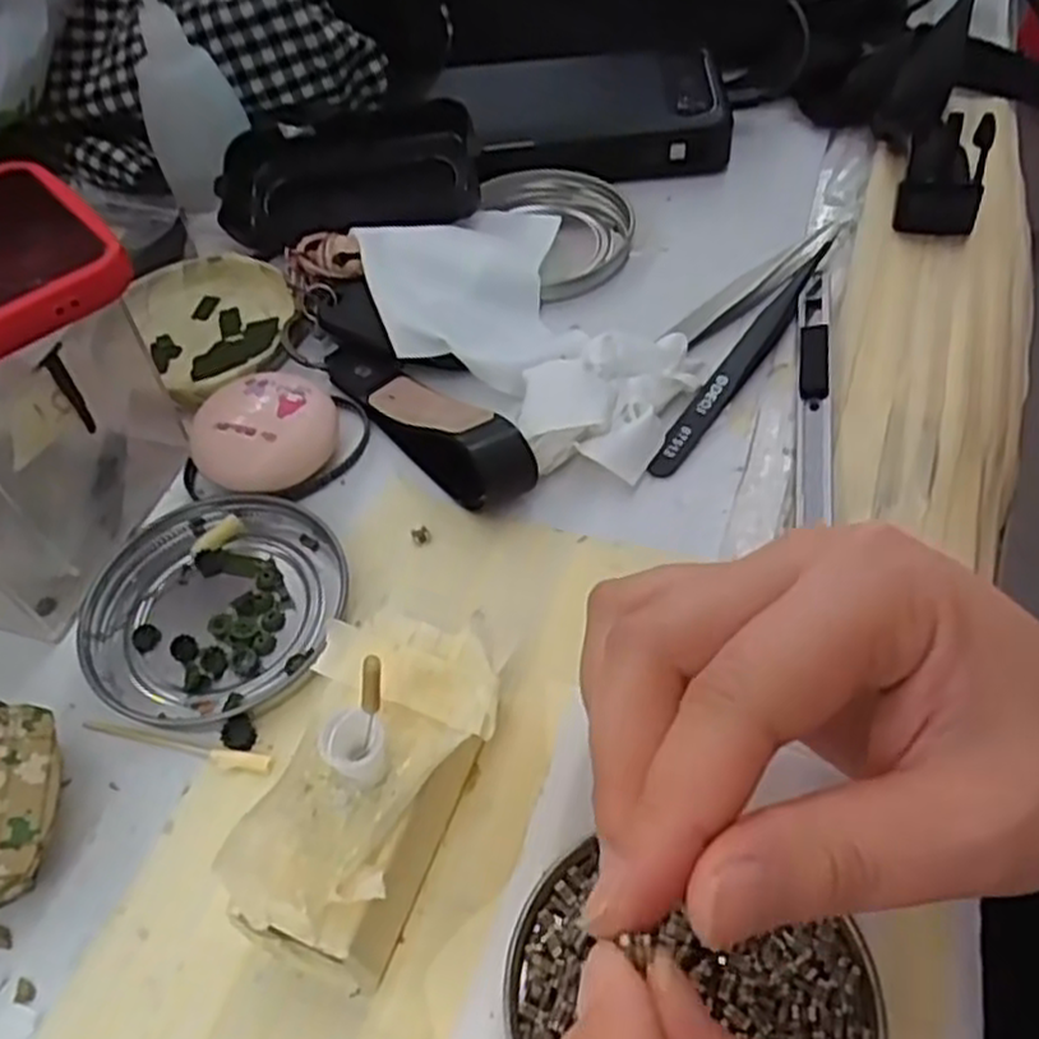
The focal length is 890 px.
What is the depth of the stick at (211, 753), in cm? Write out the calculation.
Opposite edges: (84, 727), (272, 765)
Physical size across the view ≈ 5.3 cm
Apparent size = √((272 - 84)² + (765 - 727)²) = 192 px
Distance from the camera = focal length × physical size / apparent size = 890 × 5.3 / 192 = 24.6 cm
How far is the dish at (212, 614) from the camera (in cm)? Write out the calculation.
Opposite edges: (79, 613), (344, 613)
Physical size across the view ≈ 8.2 cm
Apparent size = 344 - 79 = 265 px
Distance from the camera = focal length × physical size / apparent size = 890 × 8.2 / 265 = 27.5 cm
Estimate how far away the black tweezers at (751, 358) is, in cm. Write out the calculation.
Opposite edges: (832, 241), (650, 474)
Physical size across the view ≈ 10.6 cm
Apparent size = √((832 - 650)² + (474 - 241)²) = 296 px
Distance from the camera = focal length × physical size / apparent size = 890 × 10.6 / 296 = 31.9 cm
